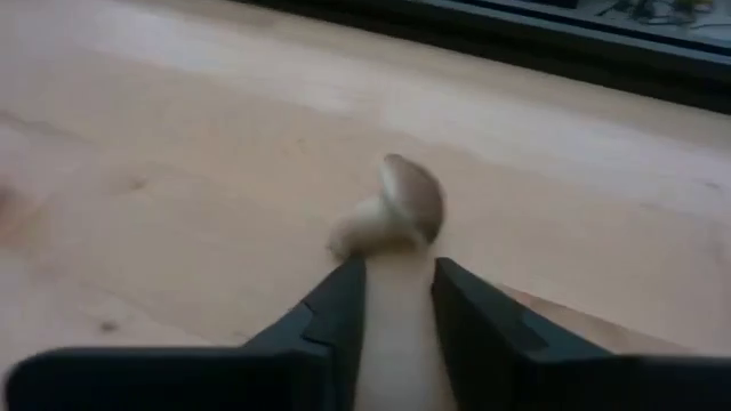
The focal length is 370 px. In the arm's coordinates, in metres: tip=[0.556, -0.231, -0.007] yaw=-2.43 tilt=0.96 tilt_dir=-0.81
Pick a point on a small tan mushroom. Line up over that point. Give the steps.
Small tan mushroom: pixel (393, 211)
Spot straight below the gripper: (404, 271)
Offset right in the picture ≈ -0.003 m
Offset up in the picture ≈ 0.015 m
Picture right, in the arm's axes = (cos(yaw), sin(yaw)) = (cos(-2.43), sin(-2.43)) = (-0.757, -0.653)
Picture up, in the arm's axes = (-sin(yaw), cos(yaw)) = (0.653, -0.757)
Move = offset right × picture right + offset up × picture up = -0.003 × (-0.757, -0.653) + 0.015 × (0.653, -0.757) = (0.012, -0.009) m
New position = tip + move = (0.556, -0.231) + (0.012, -0.009) = (0.568, -0.240) m
Length of the move = √(0.012² + (-0.009)²) = 0.015 m
Lined up before moving (within 0.02 m)? 0.015 < 0.02, so yes
